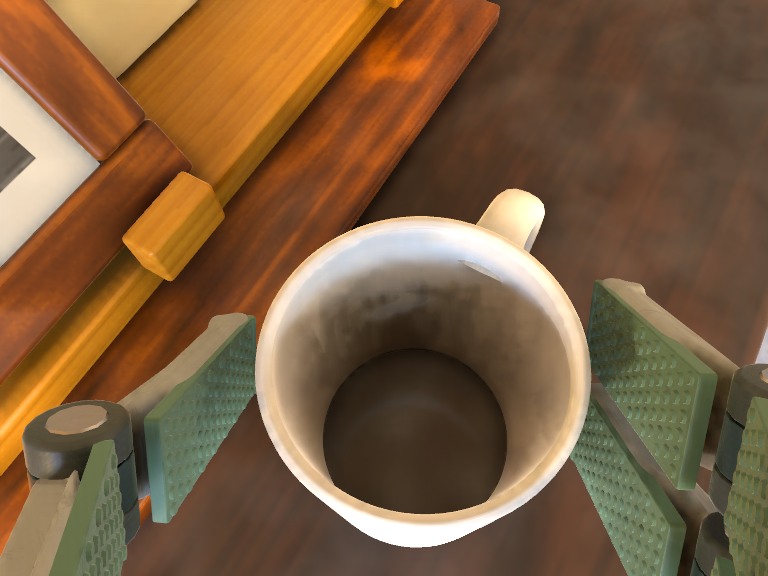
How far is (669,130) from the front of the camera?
0.292 meters

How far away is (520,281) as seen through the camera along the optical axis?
0.527 feet

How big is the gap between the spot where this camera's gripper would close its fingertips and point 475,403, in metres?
0.062

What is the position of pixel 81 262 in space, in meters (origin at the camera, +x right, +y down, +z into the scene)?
(-0.108, -0.009, 0.215)

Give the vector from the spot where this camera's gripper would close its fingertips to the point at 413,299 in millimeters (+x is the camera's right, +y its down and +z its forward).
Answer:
(1, -25, 25)

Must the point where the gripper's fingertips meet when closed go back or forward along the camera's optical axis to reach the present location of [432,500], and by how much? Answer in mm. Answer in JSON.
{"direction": "forward", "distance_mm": 40}

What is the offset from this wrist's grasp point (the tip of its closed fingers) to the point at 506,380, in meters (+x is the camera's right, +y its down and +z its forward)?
(0.033, 0.003, 0.035)

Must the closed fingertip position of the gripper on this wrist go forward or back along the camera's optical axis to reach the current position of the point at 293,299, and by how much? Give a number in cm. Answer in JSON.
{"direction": "back", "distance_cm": 2.0}

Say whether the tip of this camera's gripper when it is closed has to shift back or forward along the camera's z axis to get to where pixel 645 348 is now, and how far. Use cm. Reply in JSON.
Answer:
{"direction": "back", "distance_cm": 3.4}

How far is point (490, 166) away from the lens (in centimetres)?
28.5

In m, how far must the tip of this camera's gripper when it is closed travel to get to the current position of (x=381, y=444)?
0.058

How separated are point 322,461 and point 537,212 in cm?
11.1

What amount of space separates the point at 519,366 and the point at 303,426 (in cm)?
7.0

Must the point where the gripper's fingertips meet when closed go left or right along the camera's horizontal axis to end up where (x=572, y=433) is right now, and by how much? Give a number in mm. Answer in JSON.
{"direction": "right", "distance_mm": 33}

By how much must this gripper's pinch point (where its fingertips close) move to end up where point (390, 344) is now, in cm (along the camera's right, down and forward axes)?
(-0.7, -0.7, 5.7)

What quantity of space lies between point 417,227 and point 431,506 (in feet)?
0.351

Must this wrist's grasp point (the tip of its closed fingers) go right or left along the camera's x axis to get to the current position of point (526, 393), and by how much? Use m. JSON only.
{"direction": "right", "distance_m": 0.036}

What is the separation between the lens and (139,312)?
24.3 cm

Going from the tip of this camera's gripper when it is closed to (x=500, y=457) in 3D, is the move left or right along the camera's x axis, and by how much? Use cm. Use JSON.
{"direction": "right", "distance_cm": 3.3}

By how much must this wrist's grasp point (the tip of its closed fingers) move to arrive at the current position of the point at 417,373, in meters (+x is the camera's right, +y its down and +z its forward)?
(0.004, 0.004, 0.060)
